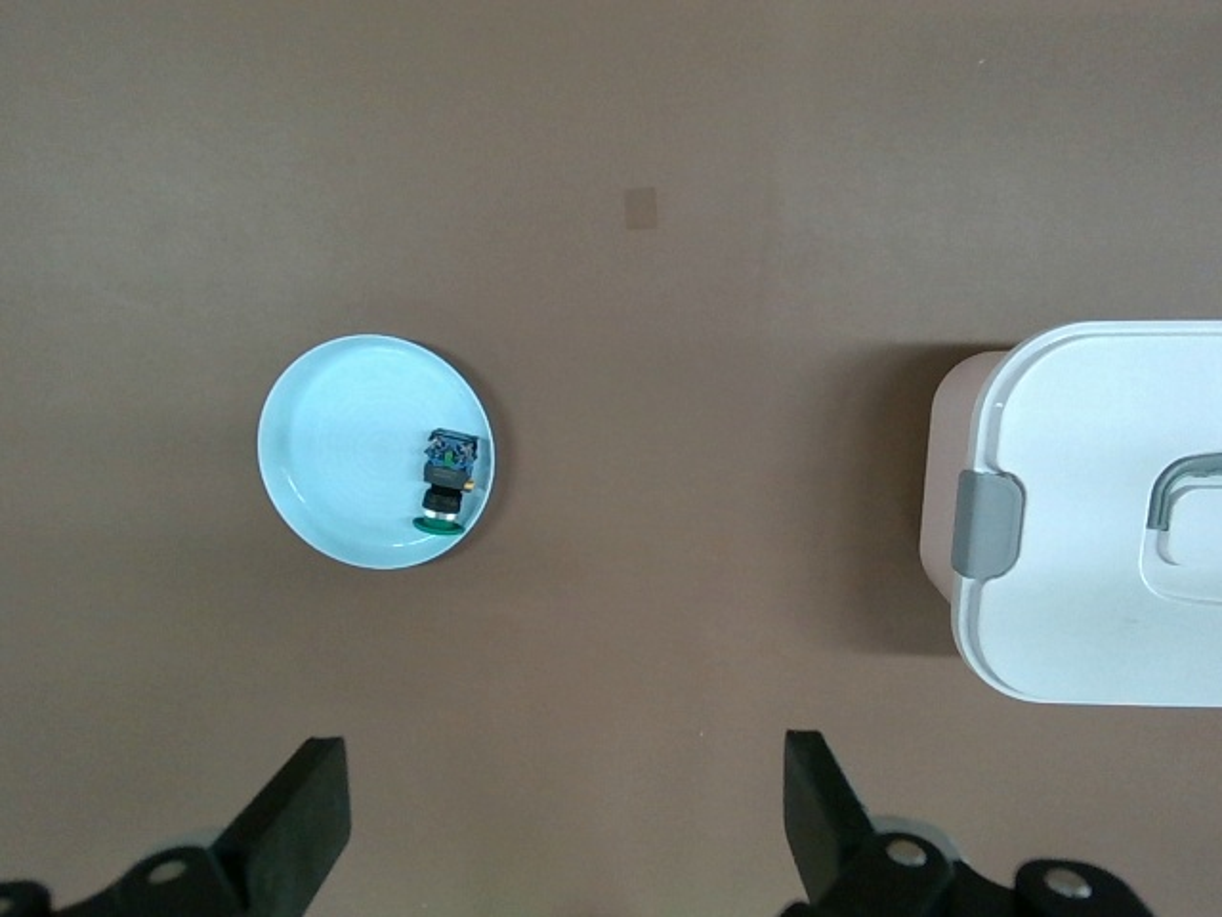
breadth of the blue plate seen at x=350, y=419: 18.4 cm.
